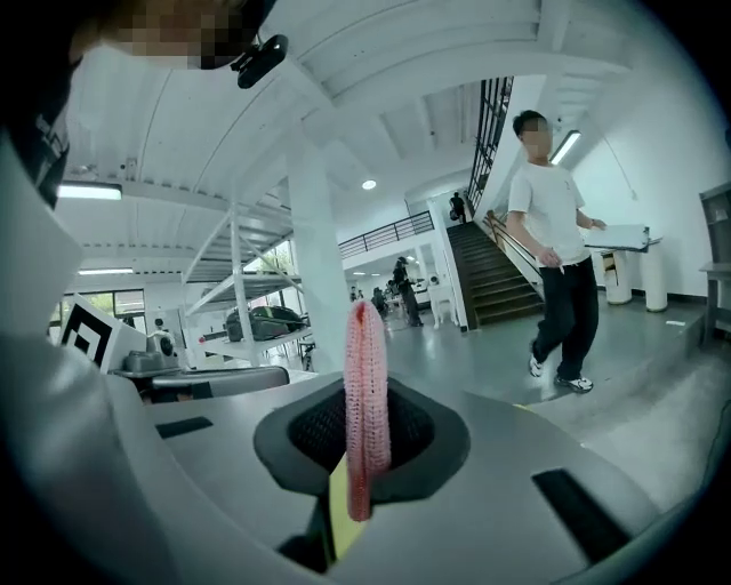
Estimate depth: the point at (279, 335). Tell me briefly.
Roughly 108 centimeters from the viewpoint.
From this vantage point, how far off is the point at (435, 279)? Tell me briefly.
I'd estimate 402 centimeters.
what depth is the point at (448, 376) at
Tell me briefly.
It's roughly 138 centimeters from the lens.
So is the point at (481, 299) further from the camera than 100 centimeters, would you say? True or false?
true
Not the pixel distance, the real one: how far is the point at (448, 376) from the point at (380, 209)? Tell me briefly.
The distance is about 611 centimeters.
Depth reading at the point at (380, 209)? Tell me briefly.
I'd say 617 centimeters.
What distance separates the point at (451, 214) from the point at (512, 328)? Tell me briefly.
Estimated: 440 centimeters.
